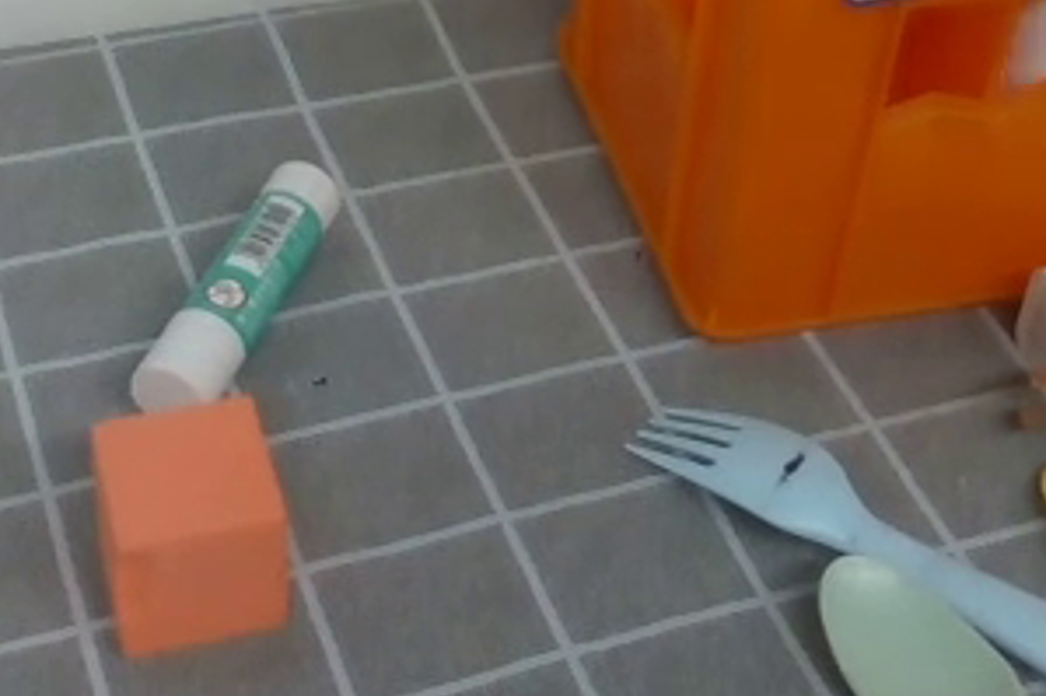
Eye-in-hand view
Q: Could you tell me the width of the orange block @ (197, 554) in inches? Answer in a sentence.
A: I'd put it at 1.5 inches.
Q: please estimate depth for the orange block @ (197, 554)
[inches] Answer in a sentence.
A: The depth is 17.8 inches.
